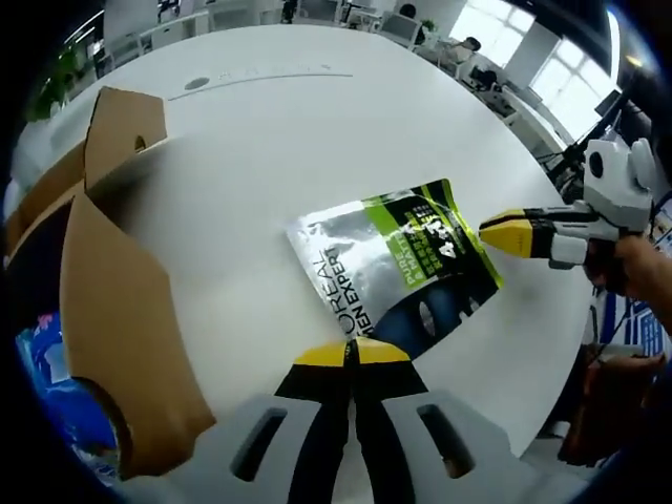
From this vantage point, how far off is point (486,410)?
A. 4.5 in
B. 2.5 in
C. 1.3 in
A.

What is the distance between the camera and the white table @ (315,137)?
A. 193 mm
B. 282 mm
A.

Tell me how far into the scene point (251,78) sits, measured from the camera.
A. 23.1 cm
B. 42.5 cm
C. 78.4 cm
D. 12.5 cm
A.

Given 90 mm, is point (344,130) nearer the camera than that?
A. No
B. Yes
A.

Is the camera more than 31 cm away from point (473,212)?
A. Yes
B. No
B.

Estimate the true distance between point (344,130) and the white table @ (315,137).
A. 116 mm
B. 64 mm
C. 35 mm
C.

